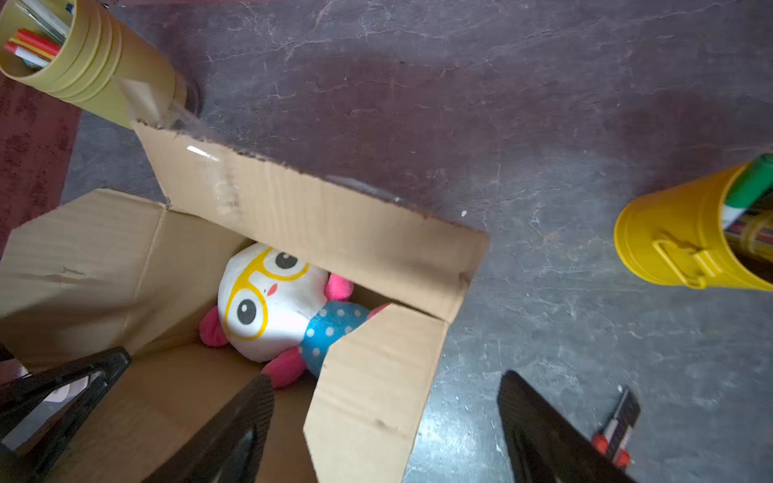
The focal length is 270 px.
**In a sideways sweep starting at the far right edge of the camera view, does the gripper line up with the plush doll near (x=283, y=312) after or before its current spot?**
After

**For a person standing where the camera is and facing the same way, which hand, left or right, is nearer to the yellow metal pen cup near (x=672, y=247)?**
Right

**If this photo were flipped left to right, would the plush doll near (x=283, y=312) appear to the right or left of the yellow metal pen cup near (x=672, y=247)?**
Right

